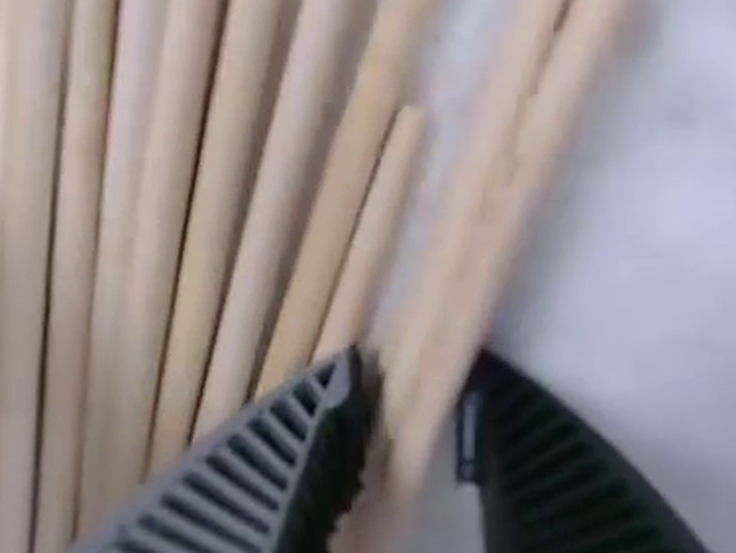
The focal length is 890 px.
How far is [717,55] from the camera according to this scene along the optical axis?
0.105 metres

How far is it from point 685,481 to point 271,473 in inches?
2.50

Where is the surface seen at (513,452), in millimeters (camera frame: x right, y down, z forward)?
(18, 22, 113)

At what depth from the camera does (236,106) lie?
125mm

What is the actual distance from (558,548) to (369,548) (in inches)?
1.81

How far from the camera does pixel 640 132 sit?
111mm

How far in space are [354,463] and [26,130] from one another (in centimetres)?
6.9

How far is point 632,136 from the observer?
11.1 centimetres

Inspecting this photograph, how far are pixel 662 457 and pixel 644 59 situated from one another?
0.194 ft

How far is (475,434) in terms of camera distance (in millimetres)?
121

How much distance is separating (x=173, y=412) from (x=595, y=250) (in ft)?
0.241

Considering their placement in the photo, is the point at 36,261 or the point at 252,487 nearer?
the point at 252,487

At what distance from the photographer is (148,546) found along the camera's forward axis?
0.096m

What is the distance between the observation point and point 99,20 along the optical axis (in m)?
0.128

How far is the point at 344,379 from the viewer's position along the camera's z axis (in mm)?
125

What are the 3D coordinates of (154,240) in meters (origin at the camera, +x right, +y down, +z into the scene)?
(-0.032, -0.006, 0.136)

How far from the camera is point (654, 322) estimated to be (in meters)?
0.122

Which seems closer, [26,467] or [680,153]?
[680,153]

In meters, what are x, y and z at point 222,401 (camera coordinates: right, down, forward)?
(-0.023, 0.020, 0.144)

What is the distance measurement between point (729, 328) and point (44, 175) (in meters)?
0.103

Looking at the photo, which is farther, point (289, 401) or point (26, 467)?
point (26, 467)
